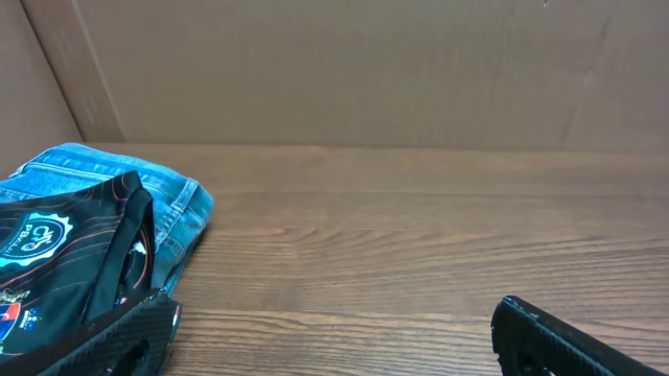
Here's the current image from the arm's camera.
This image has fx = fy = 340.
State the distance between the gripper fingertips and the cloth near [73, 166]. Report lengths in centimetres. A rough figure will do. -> 36 cm.
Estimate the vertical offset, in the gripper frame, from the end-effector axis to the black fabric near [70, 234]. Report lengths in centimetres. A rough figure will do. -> Down 7 cm.
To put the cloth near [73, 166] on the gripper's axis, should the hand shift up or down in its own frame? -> Down.
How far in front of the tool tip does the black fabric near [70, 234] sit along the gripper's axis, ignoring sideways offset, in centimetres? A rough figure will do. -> 14 cm.
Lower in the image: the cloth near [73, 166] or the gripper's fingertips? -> The gripper's fingertips.
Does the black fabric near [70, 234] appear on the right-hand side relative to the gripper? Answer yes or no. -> No.
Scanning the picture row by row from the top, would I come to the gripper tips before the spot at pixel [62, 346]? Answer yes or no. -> Yes.
